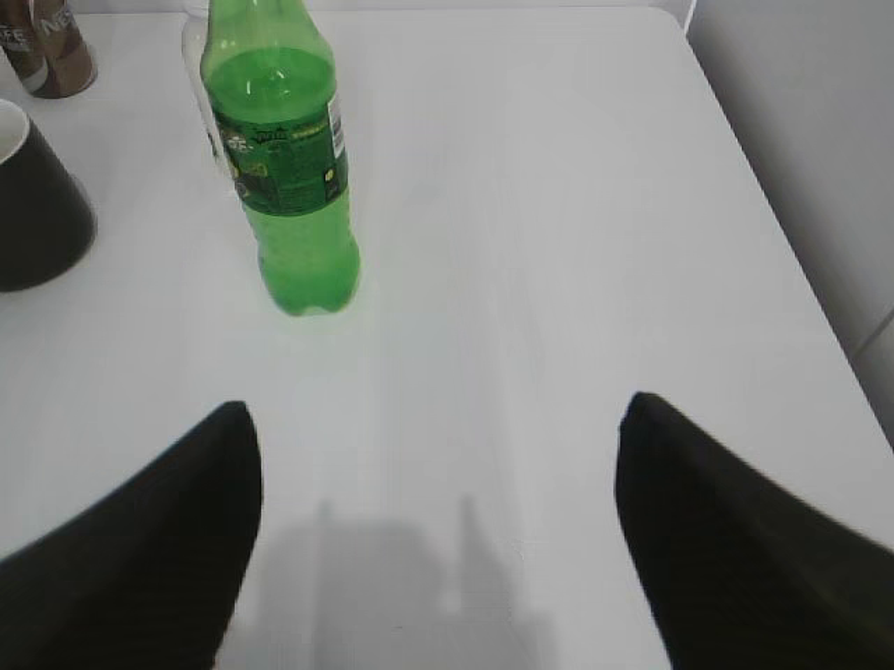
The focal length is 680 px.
(1) The cup seen at column 48, row 226 left of the gripper? Return a boolean.
Solution: True
(2) Along the viewing direction, how far away is the cup seen at column 48, row 226?
Solution: Approx. 0.399 m
